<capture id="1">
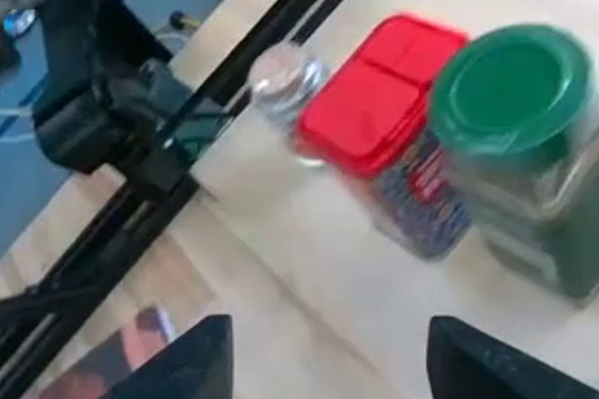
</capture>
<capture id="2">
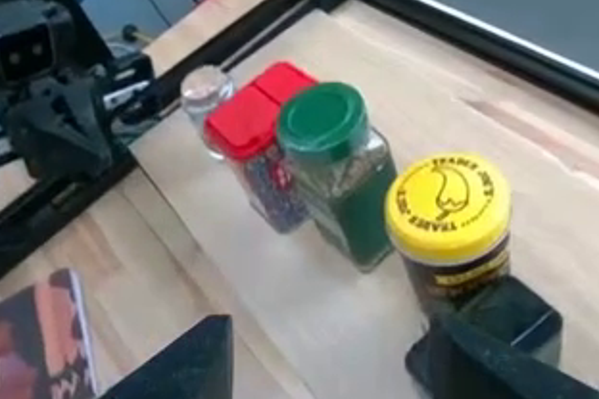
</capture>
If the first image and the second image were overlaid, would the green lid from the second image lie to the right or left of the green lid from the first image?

left

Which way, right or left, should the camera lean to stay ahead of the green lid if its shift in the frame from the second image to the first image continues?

right

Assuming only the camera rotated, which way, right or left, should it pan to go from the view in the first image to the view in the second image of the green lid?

right

